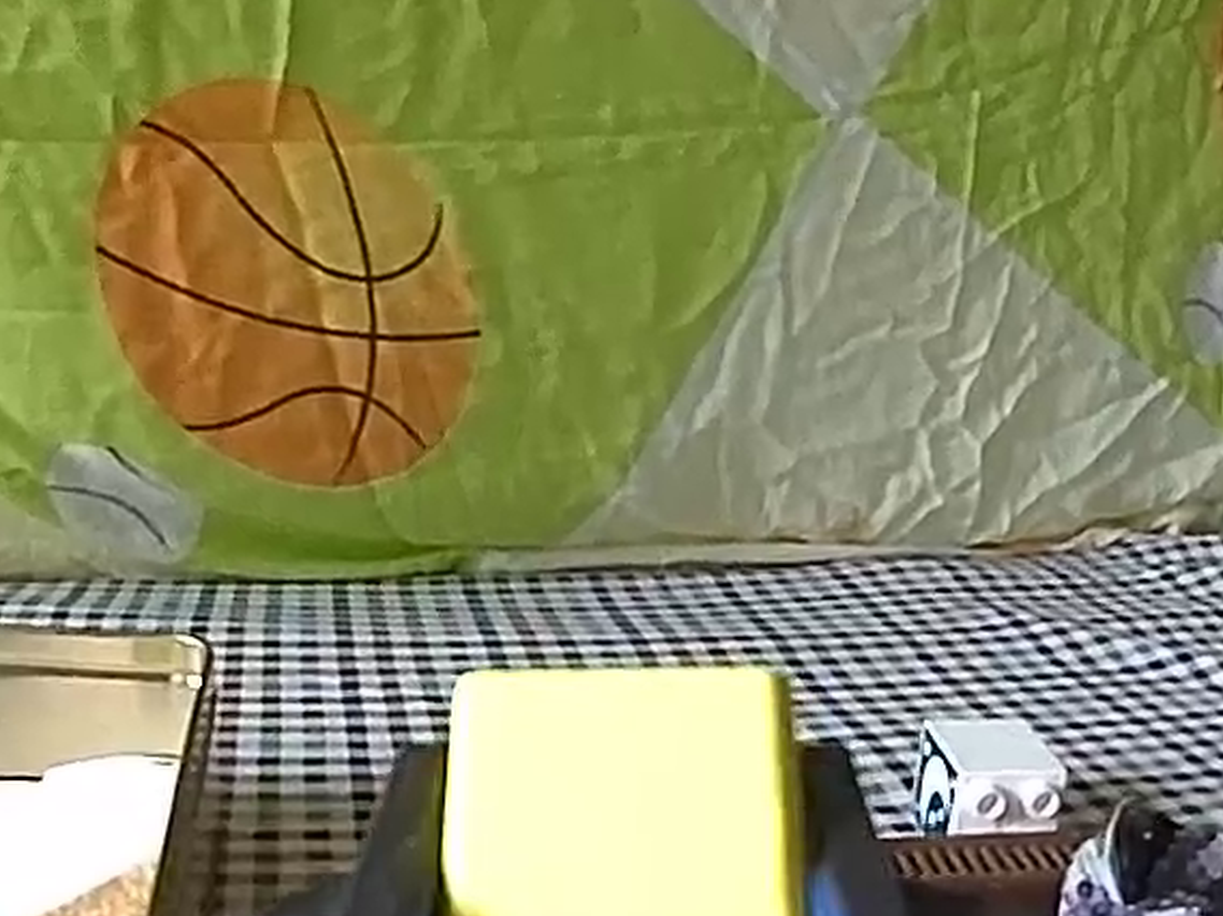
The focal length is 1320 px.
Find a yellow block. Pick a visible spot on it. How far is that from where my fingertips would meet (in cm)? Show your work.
Where the fingertips would meet: at (617, 795), depth ≈ 13.1 cm
Yellow block: at (615, 811), depth ≈ 10.0 cm
Forward = object depth - fingertip depth = 10.0 - 13.1 = -3.1 cm
Right of the fingertips ≈ 0.0 cm
Down from the fingertips ≈ -0.7 cm
Straight-line distance = √(forward² + right² + down²) = √((-3.1)² + 0.0² + (-0.7)²) = 3.2 cm
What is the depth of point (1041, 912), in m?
0.307
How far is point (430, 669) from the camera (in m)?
0.462
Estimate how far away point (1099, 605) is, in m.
0.569
